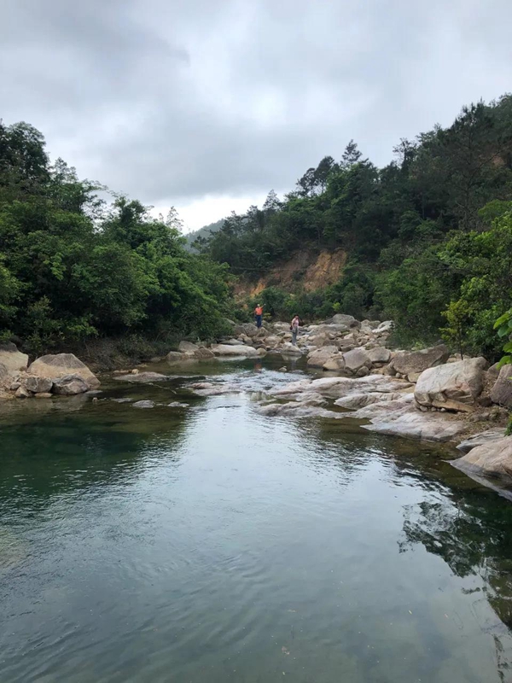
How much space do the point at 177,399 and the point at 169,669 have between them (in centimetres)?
1135

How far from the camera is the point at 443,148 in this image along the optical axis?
3816 centimetres

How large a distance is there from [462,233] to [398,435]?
7367 mm

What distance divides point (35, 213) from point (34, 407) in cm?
951

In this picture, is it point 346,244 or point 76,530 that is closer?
point 76,530

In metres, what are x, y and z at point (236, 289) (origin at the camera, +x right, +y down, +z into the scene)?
(-2.41, -6.47, 62.66)

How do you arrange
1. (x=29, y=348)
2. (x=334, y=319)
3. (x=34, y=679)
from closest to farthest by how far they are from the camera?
(x=34, y=679)
(x=29, y=348)
(x=334, y=319)

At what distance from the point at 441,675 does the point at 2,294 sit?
16.2 m

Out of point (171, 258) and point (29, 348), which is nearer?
point (29, 348)

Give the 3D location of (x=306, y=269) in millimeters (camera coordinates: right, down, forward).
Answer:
(5980, -8493, 58875)

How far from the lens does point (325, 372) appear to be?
2125cm

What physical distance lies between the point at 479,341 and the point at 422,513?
6.51 metres

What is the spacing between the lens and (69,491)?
25.5 ft

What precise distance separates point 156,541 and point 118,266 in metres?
16.2

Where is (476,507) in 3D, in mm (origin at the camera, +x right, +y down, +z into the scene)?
(3179, 2392, 7203)

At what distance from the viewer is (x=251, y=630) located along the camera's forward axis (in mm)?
4531

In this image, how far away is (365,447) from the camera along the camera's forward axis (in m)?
10.2

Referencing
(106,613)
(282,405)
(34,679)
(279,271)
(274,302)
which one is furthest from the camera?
(279,271)

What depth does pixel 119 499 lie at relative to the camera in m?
7.52

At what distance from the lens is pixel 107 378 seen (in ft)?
61.8

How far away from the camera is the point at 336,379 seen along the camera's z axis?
655 inches

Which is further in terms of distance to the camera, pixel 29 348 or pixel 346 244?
pixel 346 244

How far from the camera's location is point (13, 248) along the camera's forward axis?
1867 centimetres
